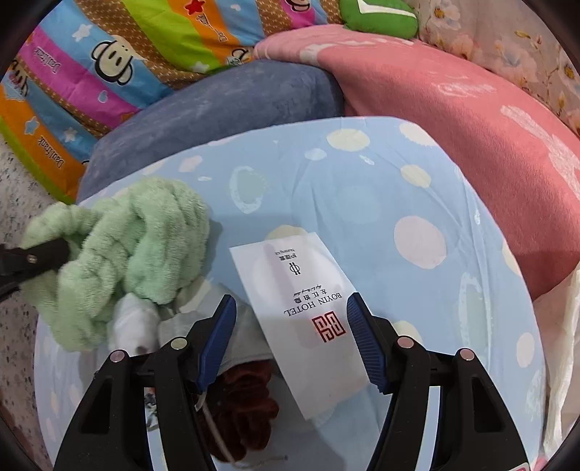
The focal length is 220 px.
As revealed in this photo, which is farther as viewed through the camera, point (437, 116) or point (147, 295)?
point (437, 116)

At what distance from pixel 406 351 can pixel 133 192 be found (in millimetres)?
165

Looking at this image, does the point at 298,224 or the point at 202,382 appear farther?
the point at 298,224

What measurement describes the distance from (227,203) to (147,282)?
108 mm

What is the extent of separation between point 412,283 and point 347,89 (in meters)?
0.489

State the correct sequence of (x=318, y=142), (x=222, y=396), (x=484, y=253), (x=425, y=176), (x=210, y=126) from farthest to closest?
1. (x=210, y=126)
2. (x=318, y=142)
3. (x=425, y=176)
4. (x=484, y=253)
5. (x=222, y=396)

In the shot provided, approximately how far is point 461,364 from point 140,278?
6.88 inches

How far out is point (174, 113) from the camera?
427 mm

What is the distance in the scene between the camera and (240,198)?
0.674 ft

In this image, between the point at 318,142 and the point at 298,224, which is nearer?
the point at 298,224

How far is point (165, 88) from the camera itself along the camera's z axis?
0.533 meters

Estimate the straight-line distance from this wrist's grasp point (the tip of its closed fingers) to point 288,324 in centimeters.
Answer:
2.0

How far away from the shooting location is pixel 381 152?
21.9 centimetres

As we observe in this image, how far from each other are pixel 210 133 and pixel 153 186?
0.360m

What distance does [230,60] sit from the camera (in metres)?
0.589

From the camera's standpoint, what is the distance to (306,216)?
183 millimetres

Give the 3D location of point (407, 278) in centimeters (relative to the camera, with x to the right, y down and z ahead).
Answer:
(8.2, 2.5, 14.3)

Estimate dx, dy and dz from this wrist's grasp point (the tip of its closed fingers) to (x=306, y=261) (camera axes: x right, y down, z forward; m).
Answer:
(0.008, -0.025, 0.014)

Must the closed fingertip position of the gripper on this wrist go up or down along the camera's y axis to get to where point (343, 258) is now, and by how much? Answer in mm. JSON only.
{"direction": "up", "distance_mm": 26}

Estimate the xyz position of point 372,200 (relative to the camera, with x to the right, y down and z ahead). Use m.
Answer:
(0.070, -0.037, 0.183)

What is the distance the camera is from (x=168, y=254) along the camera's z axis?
0.404 ft

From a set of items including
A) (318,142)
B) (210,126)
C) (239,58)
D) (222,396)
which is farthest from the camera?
(239,58)

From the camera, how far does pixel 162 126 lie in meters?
0.384

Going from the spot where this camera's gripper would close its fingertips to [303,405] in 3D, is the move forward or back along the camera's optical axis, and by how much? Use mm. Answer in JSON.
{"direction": "back", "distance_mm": 44}

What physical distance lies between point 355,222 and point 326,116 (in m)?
0.481

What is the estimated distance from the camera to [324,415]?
0.105m

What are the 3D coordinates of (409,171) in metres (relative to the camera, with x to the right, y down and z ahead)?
(0.121, -0.074, 0.199)
